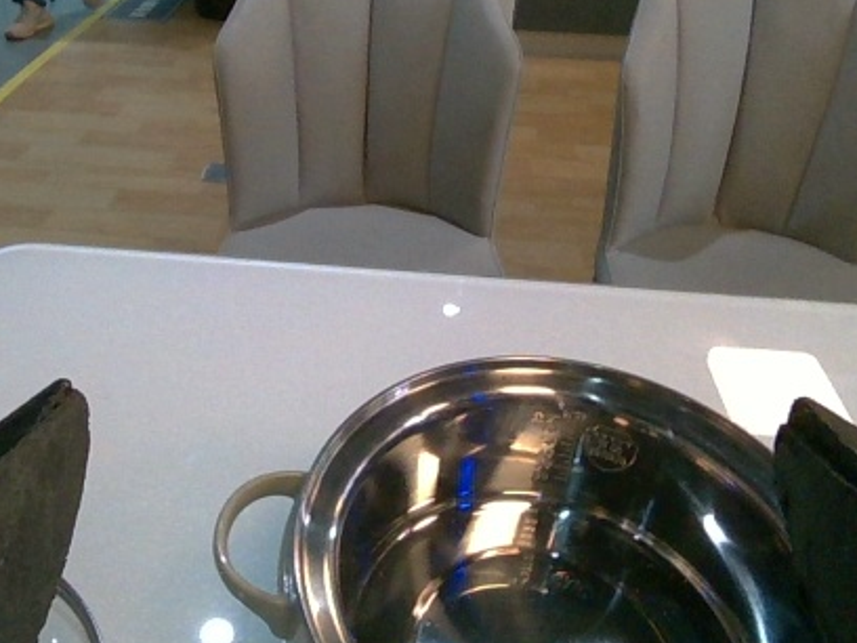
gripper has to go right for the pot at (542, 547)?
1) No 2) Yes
2
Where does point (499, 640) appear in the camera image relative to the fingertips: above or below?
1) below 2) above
1
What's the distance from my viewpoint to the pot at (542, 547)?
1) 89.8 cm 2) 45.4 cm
2
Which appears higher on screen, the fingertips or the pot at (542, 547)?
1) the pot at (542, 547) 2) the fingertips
2
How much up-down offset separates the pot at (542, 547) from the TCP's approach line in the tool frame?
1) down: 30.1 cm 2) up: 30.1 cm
1
